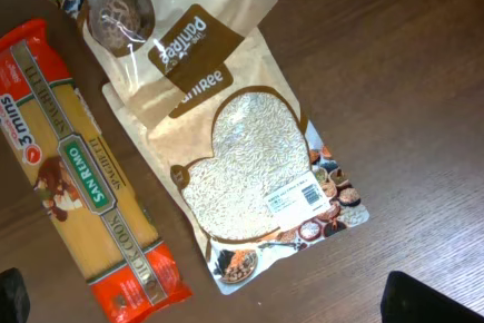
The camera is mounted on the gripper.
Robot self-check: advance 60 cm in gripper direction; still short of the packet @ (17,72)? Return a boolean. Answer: False
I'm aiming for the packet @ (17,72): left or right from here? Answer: left
